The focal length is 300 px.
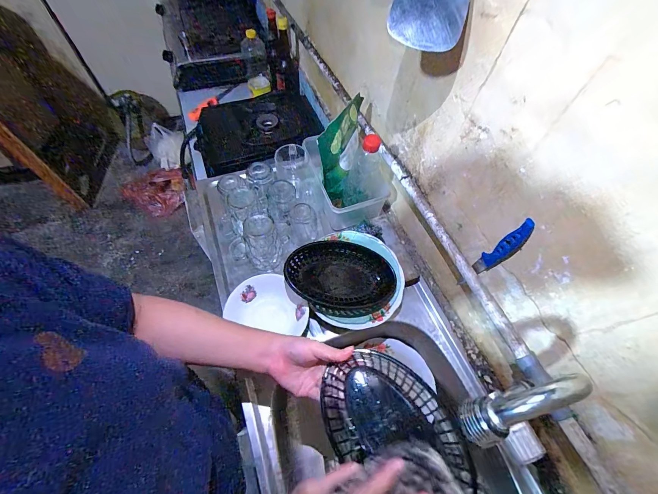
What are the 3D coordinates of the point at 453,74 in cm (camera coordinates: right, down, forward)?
(19.1, -26.5, 46.1)

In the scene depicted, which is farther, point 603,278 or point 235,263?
point 235,263

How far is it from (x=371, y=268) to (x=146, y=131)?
5.721ft

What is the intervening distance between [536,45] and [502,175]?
6.08 inches

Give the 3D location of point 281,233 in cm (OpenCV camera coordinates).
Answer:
(-10.8, -3.0, 68.2)

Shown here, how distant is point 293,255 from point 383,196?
0.242m

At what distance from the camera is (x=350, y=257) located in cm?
60.7

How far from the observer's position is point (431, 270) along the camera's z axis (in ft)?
2.176

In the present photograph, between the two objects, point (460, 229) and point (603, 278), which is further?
point (460, 229)

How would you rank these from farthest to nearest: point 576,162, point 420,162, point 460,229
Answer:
point 420,162, point 460,229, point 576,162

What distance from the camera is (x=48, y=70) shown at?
1581 millimetres

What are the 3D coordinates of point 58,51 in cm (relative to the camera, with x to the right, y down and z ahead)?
(-140.7, -101.5, 155.6)

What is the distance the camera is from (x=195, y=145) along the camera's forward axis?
1.077 metres

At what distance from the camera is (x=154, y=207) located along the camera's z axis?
5.374ft

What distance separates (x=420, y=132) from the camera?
22.22 inches

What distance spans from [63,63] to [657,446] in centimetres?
249.4

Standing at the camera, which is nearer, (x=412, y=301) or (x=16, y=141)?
(x=412, y=301)

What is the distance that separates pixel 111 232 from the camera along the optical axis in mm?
1560

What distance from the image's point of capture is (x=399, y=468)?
0.954 ft

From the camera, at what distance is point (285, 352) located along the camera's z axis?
15.83 inches

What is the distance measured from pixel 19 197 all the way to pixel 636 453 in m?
2.232

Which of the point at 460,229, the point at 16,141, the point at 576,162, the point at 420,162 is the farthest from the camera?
the point at 16,141

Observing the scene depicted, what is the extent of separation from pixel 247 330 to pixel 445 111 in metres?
0.463
